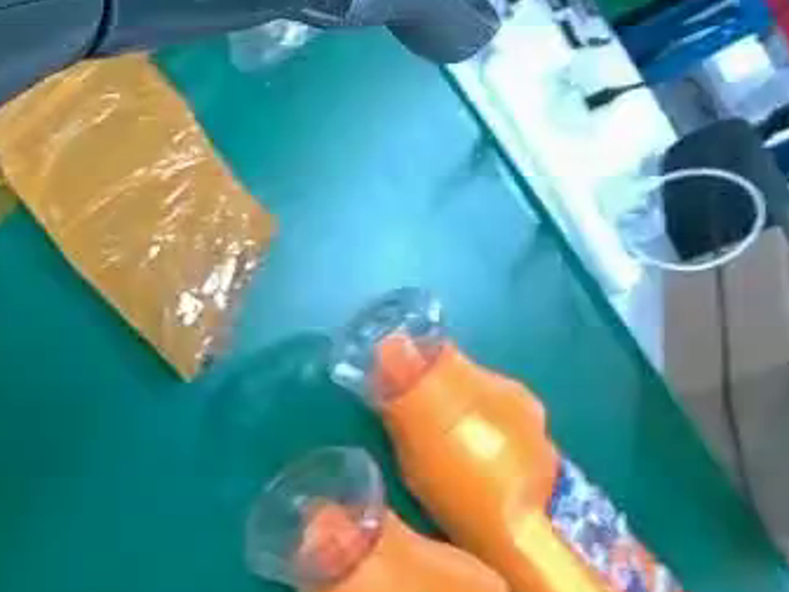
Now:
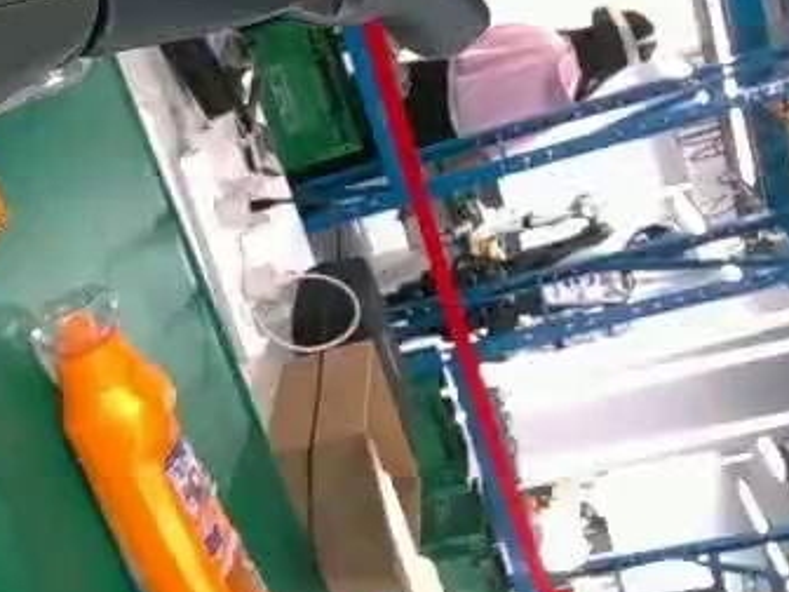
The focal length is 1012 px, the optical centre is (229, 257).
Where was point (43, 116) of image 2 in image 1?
[302, 71]
